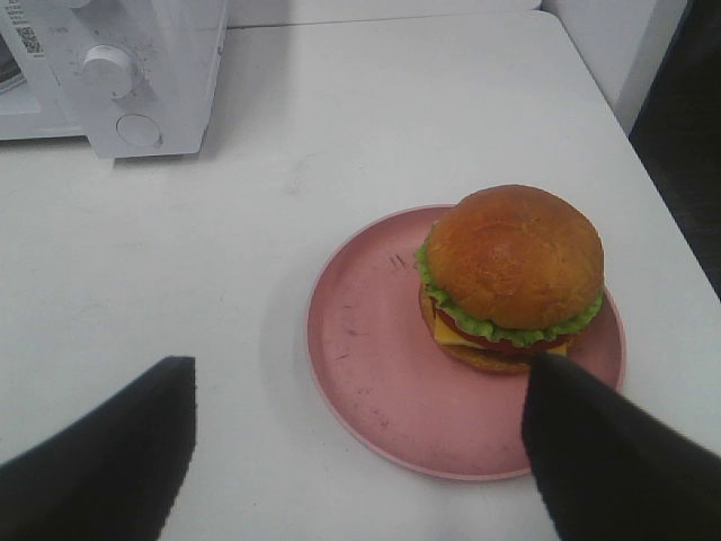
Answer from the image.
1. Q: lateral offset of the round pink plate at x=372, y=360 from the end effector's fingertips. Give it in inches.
right 0.5 inches
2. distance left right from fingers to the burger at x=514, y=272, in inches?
right 3.6 inches
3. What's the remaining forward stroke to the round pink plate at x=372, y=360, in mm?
around 229 millimeters
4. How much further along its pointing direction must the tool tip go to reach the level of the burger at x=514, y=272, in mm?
around 190 millimeters
